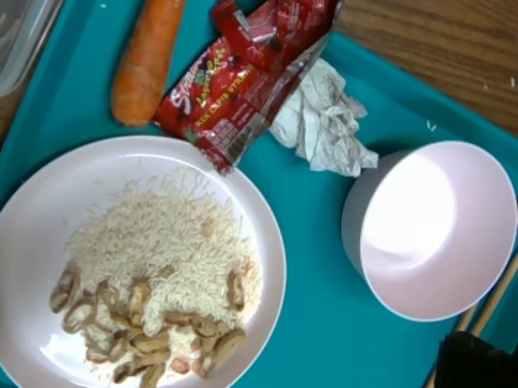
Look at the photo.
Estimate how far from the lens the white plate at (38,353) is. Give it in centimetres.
29 cm
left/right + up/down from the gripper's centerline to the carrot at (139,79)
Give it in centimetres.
left: 4 cm, then up: 1 cm
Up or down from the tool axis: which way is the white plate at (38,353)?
down
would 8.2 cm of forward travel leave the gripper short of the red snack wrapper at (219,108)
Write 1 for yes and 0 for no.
1
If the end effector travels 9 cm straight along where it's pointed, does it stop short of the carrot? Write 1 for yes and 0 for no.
1
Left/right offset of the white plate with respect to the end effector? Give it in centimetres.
left: 11 cm
